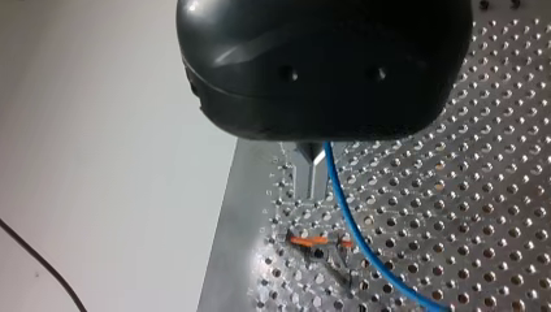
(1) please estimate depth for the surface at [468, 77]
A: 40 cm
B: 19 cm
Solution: A: 40 cm
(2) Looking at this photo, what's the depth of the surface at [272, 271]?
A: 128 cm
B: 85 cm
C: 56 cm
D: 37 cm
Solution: D: 37 cm
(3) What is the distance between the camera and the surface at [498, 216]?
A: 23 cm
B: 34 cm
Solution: B: 34 cm
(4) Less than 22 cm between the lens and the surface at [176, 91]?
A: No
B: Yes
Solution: A: No
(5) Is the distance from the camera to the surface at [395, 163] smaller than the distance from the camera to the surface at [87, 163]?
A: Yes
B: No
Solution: A: Yes
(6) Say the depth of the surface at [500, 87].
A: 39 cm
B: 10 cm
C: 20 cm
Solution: A: 39 cm
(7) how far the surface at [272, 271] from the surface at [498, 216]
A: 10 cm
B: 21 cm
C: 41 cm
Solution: B: 21 cm
